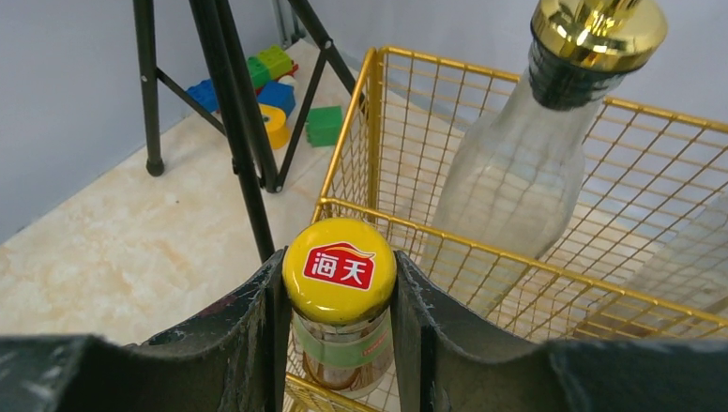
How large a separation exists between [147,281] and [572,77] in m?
0.398

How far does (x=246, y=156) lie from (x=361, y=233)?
0.552 ft

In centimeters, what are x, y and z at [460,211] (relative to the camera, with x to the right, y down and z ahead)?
(4.3, 0.2, 18.2)

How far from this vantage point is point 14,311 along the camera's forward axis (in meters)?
0.372

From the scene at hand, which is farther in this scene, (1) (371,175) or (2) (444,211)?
(1) (371,175)

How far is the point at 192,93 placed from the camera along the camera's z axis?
457 millimetres

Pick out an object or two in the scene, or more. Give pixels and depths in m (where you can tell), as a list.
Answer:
- sauce bottle [338, 268]: 0.118 m
- clear glass bottle [519, 191]

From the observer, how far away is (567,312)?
365 millimetres

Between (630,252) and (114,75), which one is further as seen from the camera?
(114,75)

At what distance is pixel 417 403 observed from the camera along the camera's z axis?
0.278 feet

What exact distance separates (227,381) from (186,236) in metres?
0.390

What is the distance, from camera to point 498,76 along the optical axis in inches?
7.62

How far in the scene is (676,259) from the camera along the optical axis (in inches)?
7.85

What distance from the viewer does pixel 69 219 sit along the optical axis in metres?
0.425

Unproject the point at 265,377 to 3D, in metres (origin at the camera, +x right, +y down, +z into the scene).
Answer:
(-0.021, 0.037, 0.086)

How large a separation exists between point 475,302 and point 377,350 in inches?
4.31

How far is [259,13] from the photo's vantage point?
22.08 inches

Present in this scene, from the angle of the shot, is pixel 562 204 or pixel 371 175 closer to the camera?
pixel 562 204
